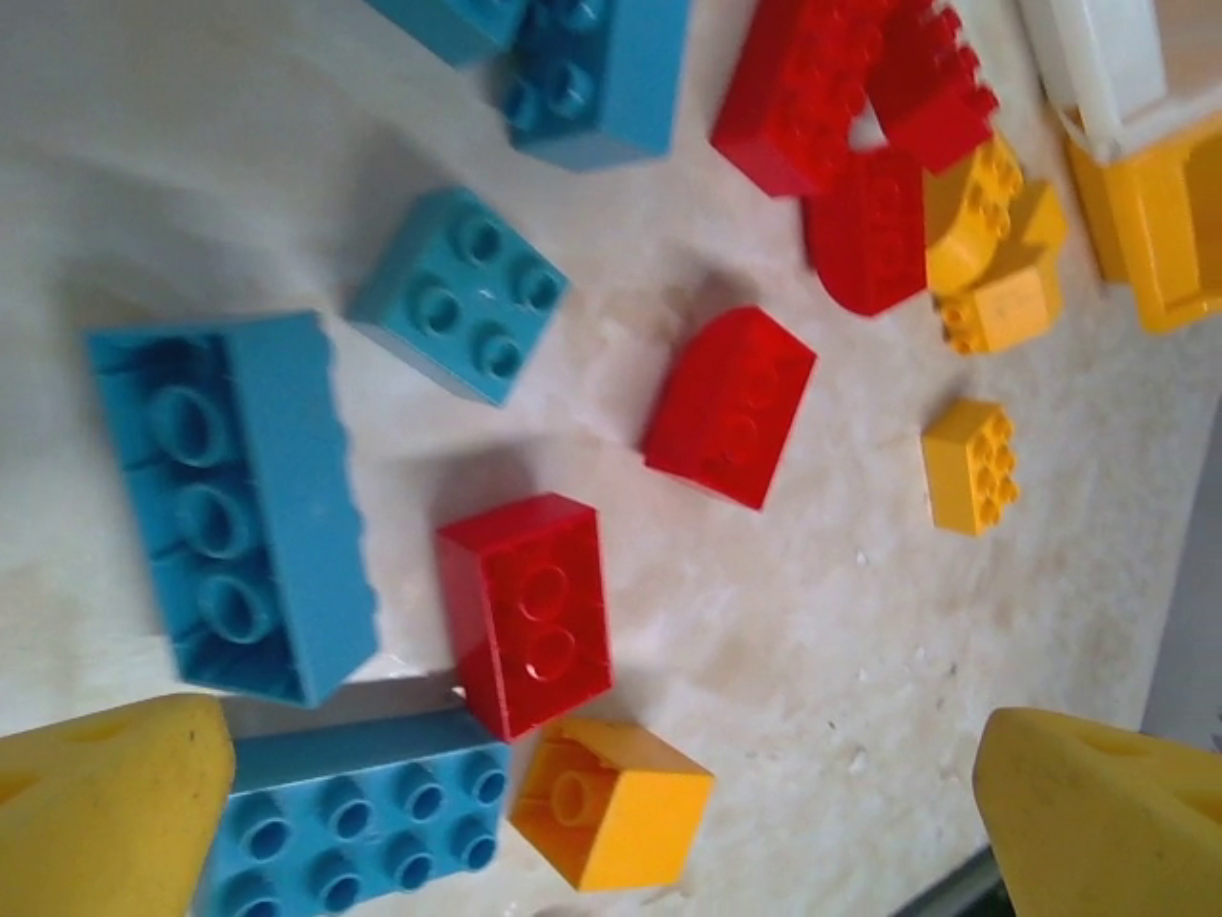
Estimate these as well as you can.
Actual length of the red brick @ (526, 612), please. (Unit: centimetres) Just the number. 5.2
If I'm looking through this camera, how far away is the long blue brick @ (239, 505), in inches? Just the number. 4.7
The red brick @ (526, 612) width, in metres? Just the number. 0.036
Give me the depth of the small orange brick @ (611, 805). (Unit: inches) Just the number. 7.2
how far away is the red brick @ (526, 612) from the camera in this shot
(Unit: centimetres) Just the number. 16.7
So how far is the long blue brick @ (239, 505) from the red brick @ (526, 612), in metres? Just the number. 0.068
